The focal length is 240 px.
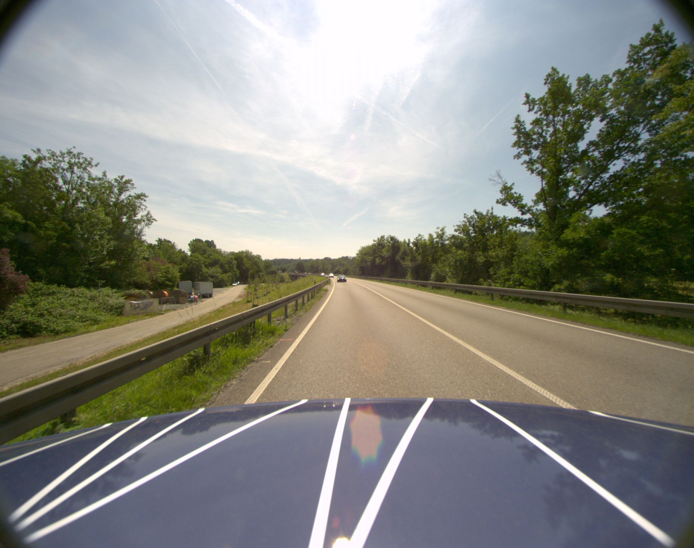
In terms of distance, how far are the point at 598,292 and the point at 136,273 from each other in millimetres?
55687

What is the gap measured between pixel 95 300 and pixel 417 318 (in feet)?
116

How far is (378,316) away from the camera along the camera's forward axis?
920 cm

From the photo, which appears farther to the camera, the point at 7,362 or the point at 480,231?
the point at 480,231

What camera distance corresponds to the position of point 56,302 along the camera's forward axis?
22486mm

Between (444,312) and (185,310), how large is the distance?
34002mm

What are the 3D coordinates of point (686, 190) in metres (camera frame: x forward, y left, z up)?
(8.28, -11.49, 2.92)

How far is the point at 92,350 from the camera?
15069mm

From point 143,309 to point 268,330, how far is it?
31.2 metres

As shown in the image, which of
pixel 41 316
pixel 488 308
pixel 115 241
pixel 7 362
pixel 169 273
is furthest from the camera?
pixel 169 273

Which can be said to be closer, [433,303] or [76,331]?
[433,303]

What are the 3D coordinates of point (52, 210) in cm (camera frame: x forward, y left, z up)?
(2767, 3362, 755)

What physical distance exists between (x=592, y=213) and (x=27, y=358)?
29359mm

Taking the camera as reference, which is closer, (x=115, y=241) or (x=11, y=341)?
(x=11, y=341)

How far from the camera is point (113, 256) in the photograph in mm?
35548

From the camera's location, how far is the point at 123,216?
36956 millimetres

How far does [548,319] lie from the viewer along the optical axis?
7.98 metres

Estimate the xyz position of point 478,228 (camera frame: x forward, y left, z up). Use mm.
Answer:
(20749, -11089, 4146)

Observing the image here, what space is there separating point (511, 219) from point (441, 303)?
871 centimetres

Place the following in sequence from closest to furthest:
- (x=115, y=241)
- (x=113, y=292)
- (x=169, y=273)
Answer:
(x=113, y=292) → (x=115, y=241) → (x=169, y=273)

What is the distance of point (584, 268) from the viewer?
11.2 metres

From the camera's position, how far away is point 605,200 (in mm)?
11195

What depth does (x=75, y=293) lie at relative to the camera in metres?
25.2
